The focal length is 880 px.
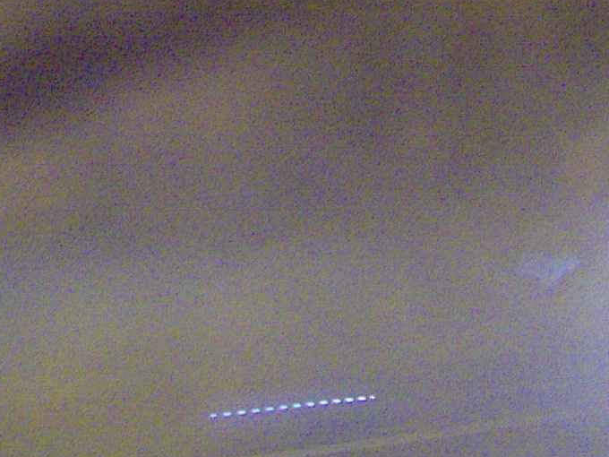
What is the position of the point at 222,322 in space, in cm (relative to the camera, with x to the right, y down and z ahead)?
(-52, 61, 639)

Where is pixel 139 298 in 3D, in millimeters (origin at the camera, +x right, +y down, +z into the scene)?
(-1047, 441, 6275)

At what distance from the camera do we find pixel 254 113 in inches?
258

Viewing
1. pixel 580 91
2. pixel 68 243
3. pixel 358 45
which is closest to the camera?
pixel 68 243

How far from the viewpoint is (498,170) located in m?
7.16

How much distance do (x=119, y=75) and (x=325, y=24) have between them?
1.50 m

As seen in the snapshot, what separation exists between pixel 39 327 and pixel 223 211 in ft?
4.39

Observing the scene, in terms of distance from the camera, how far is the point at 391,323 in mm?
6748

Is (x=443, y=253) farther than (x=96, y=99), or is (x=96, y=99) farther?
(x=443, y=253)

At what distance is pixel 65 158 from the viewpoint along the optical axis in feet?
20.4

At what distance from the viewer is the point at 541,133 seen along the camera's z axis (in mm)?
7331

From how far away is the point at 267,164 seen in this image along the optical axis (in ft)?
21.6

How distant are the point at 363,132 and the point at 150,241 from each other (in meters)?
1.73

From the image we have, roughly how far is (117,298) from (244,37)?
1.93 metres

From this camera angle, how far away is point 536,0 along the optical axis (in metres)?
7.13

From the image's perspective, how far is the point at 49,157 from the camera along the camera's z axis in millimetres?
6165

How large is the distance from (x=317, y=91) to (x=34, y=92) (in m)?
1.87

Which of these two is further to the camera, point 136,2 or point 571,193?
point 571,193

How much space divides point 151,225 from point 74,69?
1.09m

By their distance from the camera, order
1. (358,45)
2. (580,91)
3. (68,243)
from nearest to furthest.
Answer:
(68,243), (358,45), (580,91)

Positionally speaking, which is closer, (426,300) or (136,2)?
(136,2)

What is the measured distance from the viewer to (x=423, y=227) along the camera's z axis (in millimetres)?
6888

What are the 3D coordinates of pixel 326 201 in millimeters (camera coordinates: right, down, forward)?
(180, -195, 6729)
